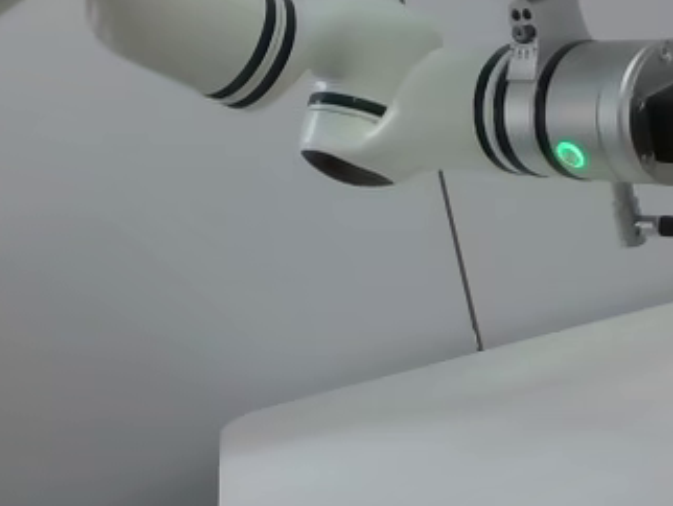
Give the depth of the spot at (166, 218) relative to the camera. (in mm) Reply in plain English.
The z-distance from the camera to the spot at (166, 218) is 863 mm.
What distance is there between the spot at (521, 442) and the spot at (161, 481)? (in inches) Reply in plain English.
The real-world distance between the spot at (521, 442) and the spot at (161, 481) is approximately 11.3 in.
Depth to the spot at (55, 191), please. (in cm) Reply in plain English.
The camera sees the spot at (55, 191) at a depth of 85.2 cm.
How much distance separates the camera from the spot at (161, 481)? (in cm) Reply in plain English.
Along the camera's viewing axis, the spot at (161, 481) is 88.6 cm out.
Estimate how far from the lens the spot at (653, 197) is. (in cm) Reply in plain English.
The spot at (653, 197) has a depth from the camera of 91.3 cm.
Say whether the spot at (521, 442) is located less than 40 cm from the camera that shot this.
No
